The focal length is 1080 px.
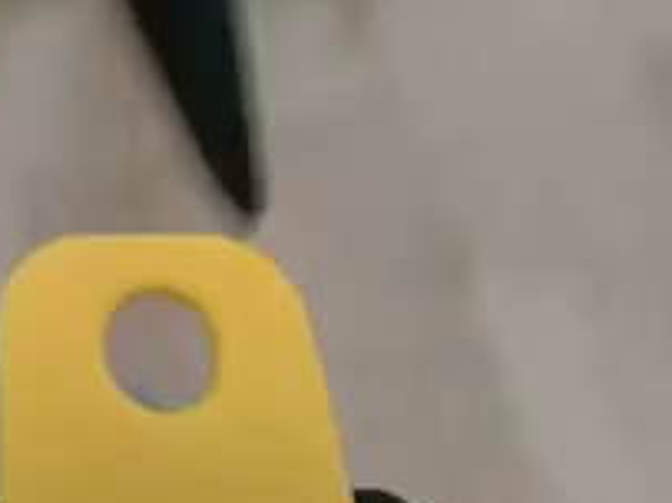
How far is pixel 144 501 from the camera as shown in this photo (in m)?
0.089

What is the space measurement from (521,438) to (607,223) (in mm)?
90

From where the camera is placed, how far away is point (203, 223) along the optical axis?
1.187ft

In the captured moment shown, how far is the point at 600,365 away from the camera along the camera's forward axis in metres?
0.340

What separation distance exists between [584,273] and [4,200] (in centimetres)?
18.9

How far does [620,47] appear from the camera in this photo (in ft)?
1.421

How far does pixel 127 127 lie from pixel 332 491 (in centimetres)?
31.0

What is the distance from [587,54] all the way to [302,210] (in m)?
0.129

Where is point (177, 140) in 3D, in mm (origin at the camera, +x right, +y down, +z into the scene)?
(-57, -39, 386)

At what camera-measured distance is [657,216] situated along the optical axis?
380 mm

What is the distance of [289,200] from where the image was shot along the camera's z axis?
37.1 centimetres

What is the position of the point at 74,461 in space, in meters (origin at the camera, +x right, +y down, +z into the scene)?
(-0.023, 0.018, 0.090)

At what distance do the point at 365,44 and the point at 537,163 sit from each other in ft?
0.266

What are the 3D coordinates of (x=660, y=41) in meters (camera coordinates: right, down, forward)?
(0.112, -0.074, 0.437)

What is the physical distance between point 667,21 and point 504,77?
0.068m

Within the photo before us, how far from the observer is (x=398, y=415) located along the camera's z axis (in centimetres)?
32.1

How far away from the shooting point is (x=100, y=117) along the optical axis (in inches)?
15.33

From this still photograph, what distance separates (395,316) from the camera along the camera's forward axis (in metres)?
0.344

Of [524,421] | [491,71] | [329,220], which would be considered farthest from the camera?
[491,71]

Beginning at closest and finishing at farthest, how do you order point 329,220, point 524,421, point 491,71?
point 524,421, point 329,220, point 491,71

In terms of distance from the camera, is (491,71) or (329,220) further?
(491,71)
